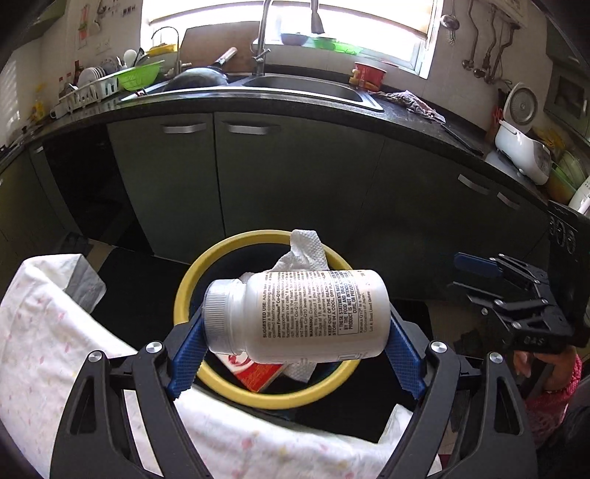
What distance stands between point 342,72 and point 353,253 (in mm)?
763

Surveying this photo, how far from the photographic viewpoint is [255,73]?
68.4cm

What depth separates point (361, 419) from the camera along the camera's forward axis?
0.617 meters

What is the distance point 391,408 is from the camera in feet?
2.097

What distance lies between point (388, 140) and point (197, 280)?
1.560ft

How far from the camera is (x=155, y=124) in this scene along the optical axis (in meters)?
0.464

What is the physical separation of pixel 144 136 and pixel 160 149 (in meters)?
0.067

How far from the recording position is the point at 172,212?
2.346 feet

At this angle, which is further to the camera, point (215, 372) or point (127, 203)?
point (127, 203)

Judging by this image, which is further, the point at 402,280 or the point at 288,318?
the point at 402,280

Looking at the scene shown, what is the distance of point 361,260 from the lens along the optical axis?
0.781 metres

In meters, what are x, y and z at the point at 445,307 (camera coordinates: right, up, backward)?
(0.843, -0.356, -1.010)

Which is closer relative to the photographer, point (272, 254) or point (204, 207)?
point (272, 254)

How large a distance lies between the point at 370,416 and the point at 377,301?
0.854m

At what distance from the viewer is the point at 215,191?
2.052ft

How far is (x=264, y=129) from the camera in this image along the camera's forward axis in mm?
462

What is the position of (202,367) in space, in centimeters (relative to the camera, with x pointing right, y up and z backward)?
(-9.2, -12.7, -19.4)

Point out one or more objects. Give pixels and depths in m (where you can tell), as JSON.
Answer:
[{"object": "bin", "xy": [184, 291], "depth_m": 0.249}, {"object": "white pill bottle", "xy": [296, 314], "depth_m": 0.090}, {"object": "floral tablecloth", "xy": [55, 339]}]
